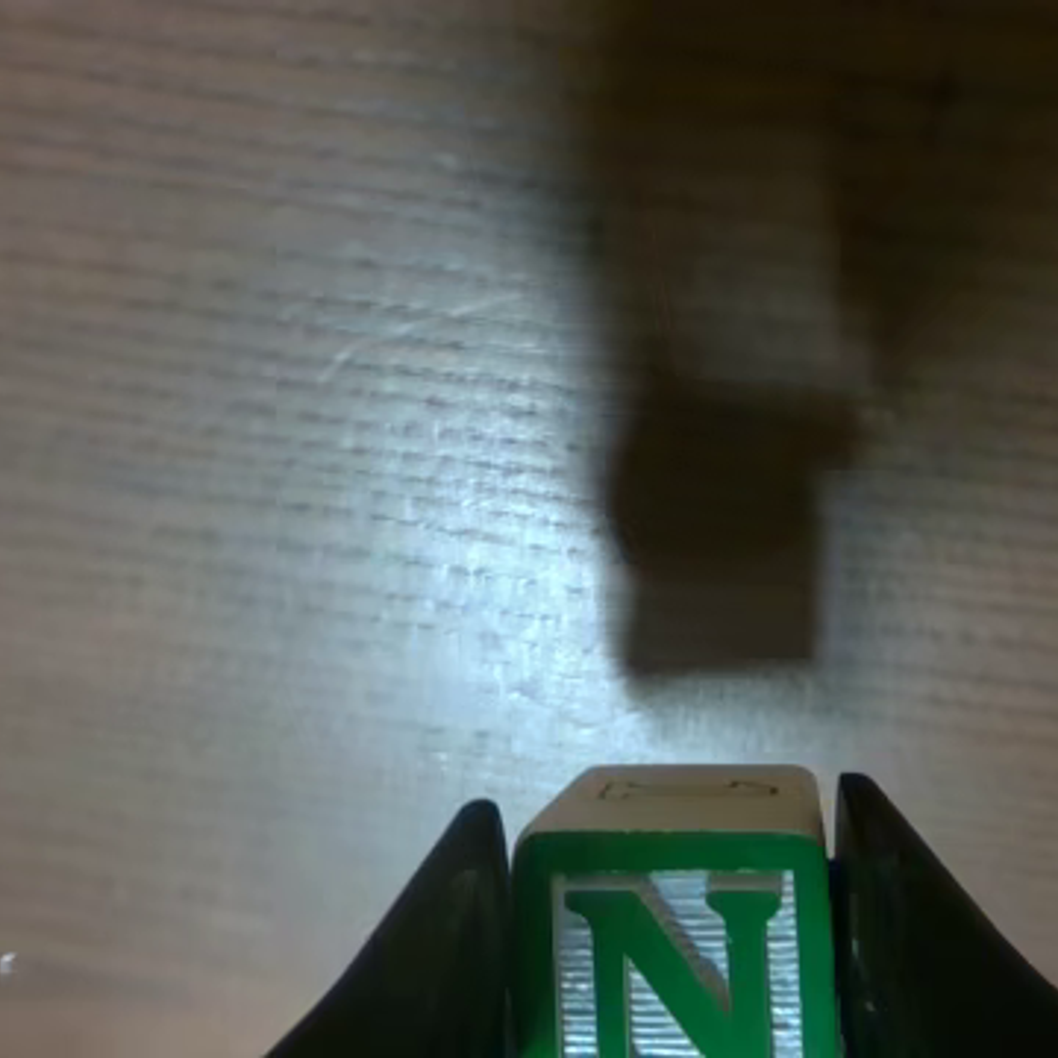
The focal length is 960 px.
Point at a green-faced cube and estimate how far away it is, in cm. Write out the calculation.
Pixel: (674, 956)
Edge pixels: (515, 912), (827, 912)
Apparent size = 827 - 515 = 312 px
True size: about 2.6 cm
Depth = focal length * true size / apparent size = 960 * 2.6 / 312 = 8.0 cm
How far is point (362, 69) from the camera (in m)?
0.098
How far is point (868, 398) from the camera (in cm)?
11.2
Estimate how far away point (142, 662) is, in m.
0.136
